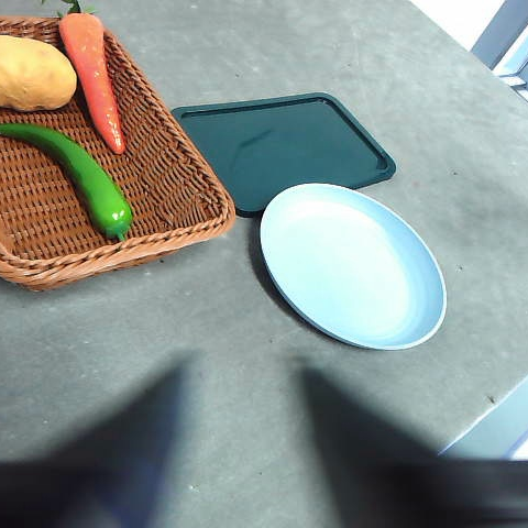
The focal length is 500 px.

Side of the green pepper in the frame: left.
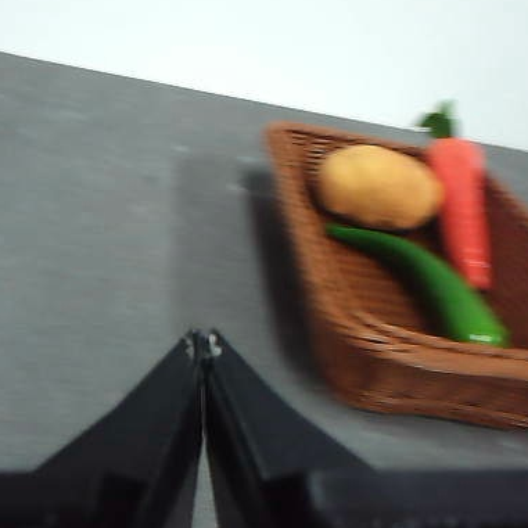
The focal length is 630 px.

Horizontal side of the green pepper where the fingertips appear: left
